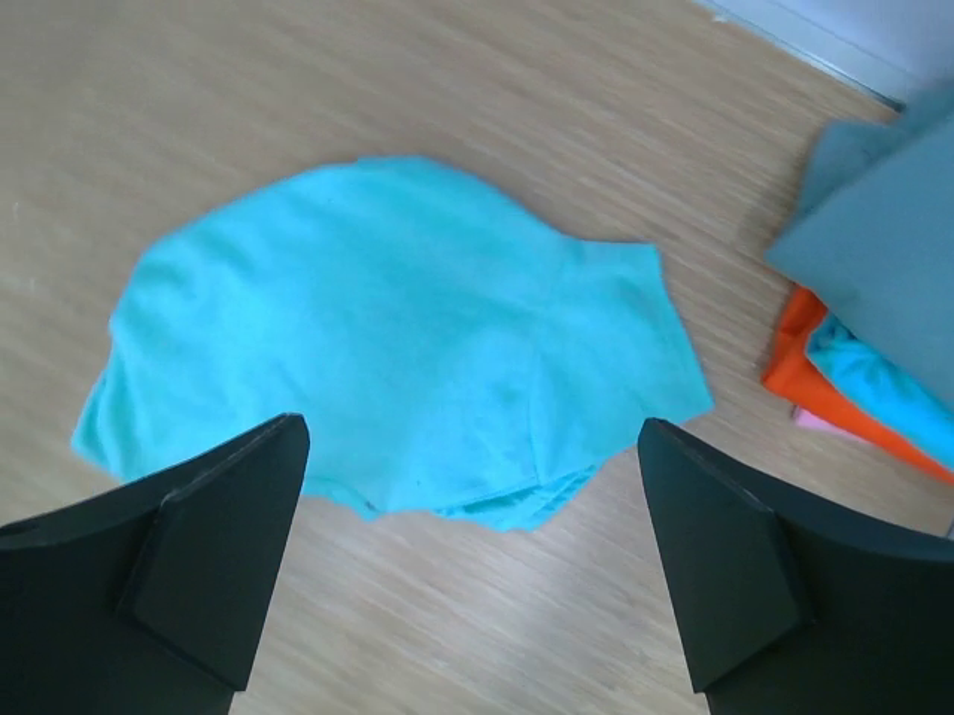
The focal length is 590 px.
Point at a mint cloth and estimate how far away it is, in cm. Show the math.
Location: (468, 353)
Edge pixels: (122, 296), (704, 385)
Apparent size = √((704 - 122)² + (385 - 296)²) = 589 px
Physical size ≈ 42.5 cm
Depth = focal length × physical size / apparent size = 590 × 42.5 / 589 = 42.6 cm
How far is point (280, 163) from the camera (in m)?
0.441
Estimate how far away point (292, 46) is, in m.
0.439
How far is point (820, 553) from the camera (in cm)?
7.0
